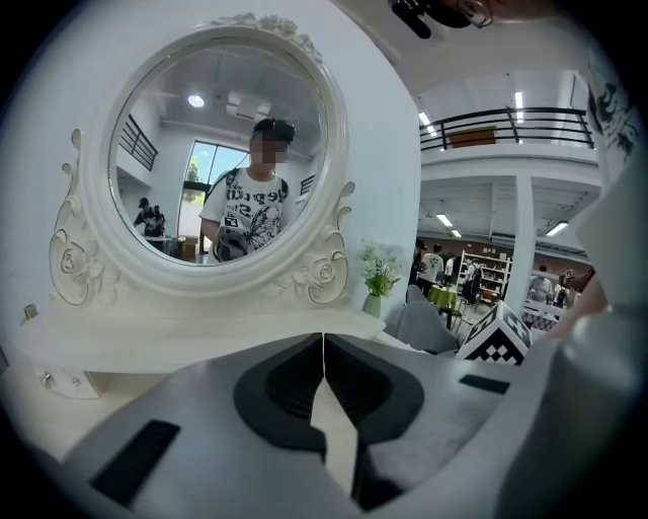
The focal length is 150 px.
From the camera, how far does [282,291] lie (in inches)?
12.11

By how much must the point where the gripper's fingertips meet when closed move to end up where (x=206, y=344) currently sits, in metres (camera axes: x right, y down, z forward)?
(-0.189, 0.076, 0.071)

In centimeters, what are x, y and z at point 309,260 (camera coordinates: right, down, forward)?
(-3.3, 0.2, 32.7)

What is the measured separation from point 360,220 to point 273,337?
0.374m

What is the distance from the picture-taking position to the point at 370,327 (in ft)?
1.019

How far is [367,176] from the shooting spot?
0.431 meters

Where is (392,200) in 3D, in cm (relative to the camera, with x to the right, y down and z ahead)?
(26.6, -23.3, 55.3)

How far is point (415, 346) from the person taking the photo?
641 millimetres

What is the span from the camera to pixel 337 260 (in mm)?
376

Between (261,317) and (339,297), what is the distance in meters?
0.203

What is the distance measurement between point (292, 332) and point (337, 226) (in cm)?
25.3

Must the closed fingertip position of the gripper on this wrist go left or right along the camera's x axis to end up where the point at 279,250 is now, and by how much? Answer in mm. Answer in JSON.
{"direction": "left", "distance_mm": 91}

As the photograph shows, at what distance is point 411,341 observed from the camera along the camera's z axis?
0.636 m

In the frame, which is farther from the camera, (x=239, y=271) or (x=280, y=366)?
(x=239, y=271)

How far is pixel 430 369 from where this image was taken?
0.053 meters

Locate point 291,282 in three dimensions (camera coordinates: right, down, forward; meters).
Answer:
(-0.070, 0.048, 0.314)

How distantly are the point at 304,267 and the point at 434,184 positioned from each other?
3.565 meters

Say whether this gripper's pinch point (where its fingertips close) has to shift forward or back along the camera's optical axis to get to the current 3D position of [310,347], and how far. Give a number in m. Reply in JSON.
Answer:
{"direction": "back", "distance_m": 0.023}

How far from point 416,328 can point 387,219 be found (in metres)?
0.558

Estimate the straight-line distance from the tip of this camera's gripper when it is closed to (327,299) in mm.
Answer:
271

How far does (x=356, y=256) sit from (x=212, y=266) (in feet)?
1.115

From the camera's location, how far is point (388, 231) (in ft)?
1.834

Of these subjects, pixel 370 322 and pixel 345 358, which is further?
pixel 370 322

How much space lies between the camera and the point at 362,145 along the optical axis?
39.9 cm

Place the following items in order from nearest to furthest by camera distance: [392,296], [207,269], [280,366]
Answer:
[280,366] < [207,269] < [392,296]

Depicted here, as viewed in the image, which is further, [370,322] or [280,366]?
[370,322]

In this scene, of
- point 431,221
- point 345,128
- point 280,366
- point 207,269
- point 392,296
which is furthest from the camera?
point 431,221
